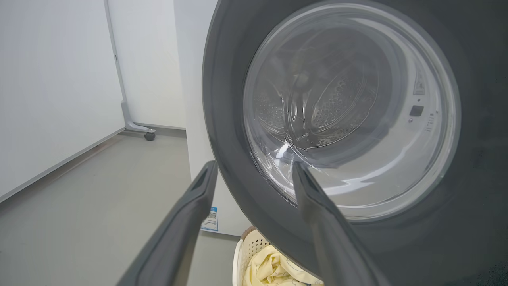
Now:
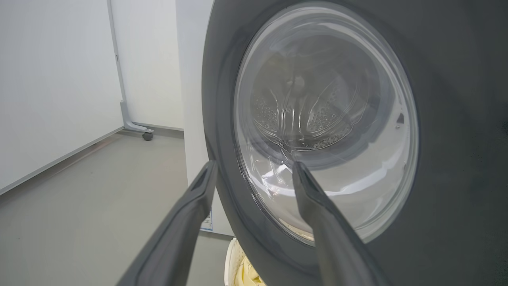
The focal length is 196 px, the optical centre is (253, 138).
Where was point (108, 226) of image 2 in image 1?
[113, 228]
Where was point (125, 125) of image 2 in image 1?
[127, 126]
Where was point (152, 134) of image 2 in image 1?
[154, 134]
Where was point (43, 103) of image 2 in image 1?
[43, 106]
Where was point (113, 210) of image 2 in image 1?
[117, 212]
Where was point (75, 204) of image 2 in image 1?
[79, 207]
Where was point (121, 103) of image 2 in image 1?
[122, 104]
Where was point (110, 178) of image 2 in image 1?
[113, 180]
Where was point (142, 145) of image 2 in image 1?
[144, 146]
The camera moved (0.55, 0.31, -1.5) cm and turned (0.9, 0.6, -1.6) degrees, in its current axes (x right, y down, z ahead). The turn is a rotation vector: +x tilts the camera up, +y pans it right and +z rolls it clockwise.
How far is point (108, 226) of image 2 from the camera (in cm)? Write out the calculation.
Match in image 1: (113, 228)
Lens distortion: small
Corrected for the turn = (113, 228) rotated by (-0.9, -0.6, 1.6) degrees = (106, 228)
Parallax in x = 106 - 108 = -2 px, too small to triangulate
Depth ≈ 61.9 cm
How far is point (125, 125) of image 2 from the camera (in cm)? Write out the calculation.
Match in image 1: (127, 126)
Lens distortion: small
Corrected for the turn = (127, 126) rotated by (-0.9, -0.6, 1.6) degrees = (125, 125)
Parallax in x = 125 - 125 = 0 px, too small to triangulate
Depth ≈ 118.8 cm
